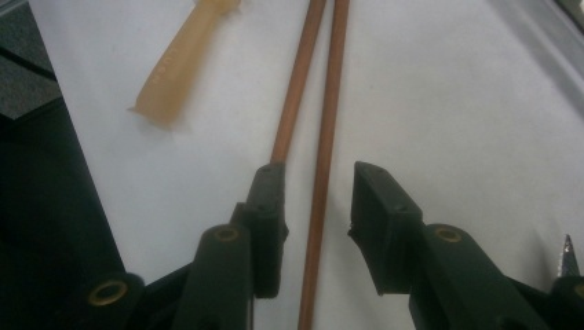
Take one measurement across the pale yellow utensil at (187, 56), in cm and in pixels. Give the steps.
Real size: about 1.7 cm
Edges: (169, 46), (201, 64)
Size in the image = sqrt((201 - 169)^2 + (64 - 46)^2) = 37 px
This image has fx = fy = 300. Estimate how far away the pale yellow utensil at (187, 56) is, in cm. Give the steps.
Depth = focal length * real size / size in the image = 300 * 1.7 / 37 = 13.8 cm
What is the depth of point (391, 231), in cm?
7.2
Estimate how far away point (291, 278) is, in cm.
13.4
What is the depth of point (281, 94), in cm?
14.8
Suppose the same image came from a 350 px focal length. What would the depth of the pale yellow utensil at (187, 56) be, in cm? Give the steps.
Depth = focal length * real size / size in the image = 350 * 1.7 / 37 = 16.1 cm
